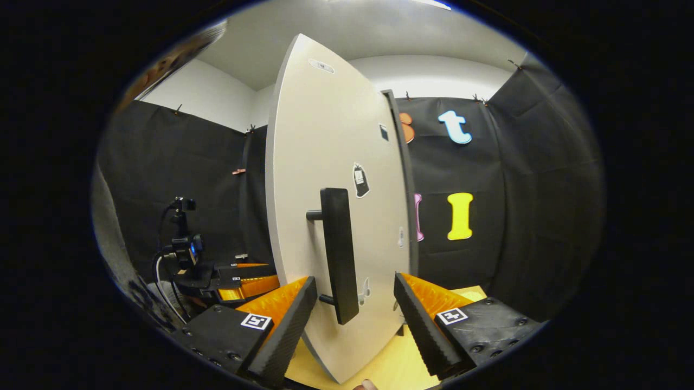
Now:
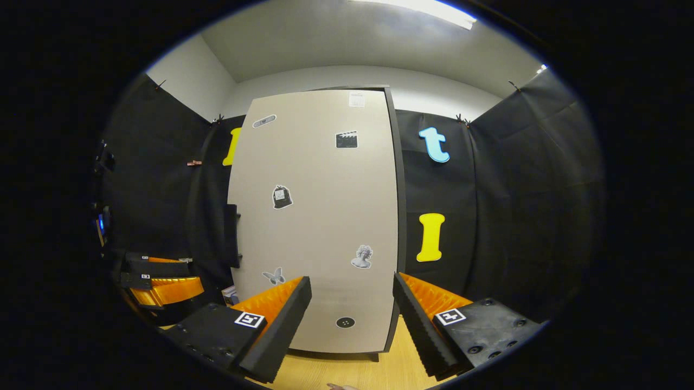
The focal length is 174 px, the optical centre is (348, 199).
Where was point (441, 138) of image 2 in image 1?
[461, 120]
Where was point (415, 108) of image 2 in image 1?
[431, 93]
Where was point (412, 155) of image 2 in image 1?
[434, 139]
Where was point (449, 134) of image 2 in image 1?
[469, 114]
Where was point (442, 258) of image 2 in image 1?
[473, 236]
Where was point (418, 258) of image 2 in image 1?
[449, 236]
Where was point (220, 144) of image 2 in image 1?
[258, 151]
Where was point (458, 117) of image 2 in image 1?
[475, 97]
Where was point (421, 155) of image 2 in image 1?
[443, 138]
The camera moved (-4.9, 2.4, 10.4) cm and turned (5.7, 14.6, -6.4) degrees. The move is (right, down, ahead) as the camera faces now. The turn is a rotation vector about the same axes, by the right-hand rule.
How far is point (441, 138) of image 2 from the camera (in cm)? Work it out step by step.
In image 1: (461, 120)
Lens distortion: too large to triangulate
Estimated depth ≈ 86.3 cm
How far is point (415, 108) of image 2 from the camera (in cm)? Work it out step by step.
In image 1: (431, 93)
Lens distortion: too large to triangulate
Estimated depth ≈ 92.2 cm
